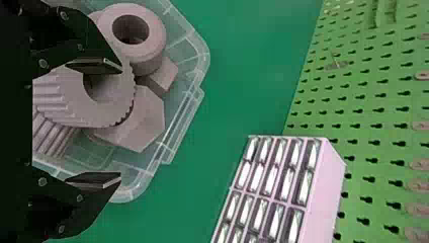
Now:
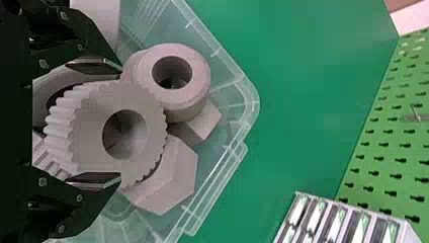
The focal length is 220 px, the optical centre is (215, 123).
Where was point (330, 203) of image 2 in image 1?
[275, 137]
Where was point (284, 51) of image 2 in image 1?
[227, 11]
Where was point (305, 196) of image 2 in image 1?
[256, 137]
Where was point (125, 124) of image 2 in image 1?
[96, 77]
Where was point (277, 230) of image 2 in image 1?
[236, 168]
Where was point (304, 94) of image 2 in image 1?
[248, 51]
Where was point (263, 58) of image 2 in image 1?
[209, 18]
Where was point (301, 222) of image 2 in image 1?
[254, 157]
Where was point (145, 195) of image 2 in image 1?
[124, 135]
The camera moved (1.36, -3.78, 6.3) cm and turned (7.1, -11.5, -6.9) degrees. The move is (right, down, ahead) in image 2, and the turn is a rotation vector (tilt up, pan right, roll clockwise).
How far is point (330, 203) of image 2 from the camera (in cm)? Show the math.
In image 1: (275, 137)
Lens distortion: small
Corrected for the turn = (275, 137) rotated by (-7.1, 11.5, 6.9) degrees = (323, 178)
Disparity in y = 178 - 203 = -25 px
Pixels from centre = 178 - 123 = 55 px
Depth = (focal length · move down - pixels from centre · move ahead) / disparity = (220 · (-3.78) - 55 · 6.3) / (-25) = (-831.6 - 346.5) / (-25) = -1178.1 / (-25) = 47.1 cm
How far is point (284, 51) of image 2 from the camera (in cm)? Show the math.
In image 1: (227, 11)
Lens distortion: small
Corrected for the turn = (227, 11) rotated by (-7.1, 11.5, 6.9) degrees = (282, 45)
Disparity in y = 45 - 51 = -6 px, too small to triangulate
Depth ≈ 56.1 cm
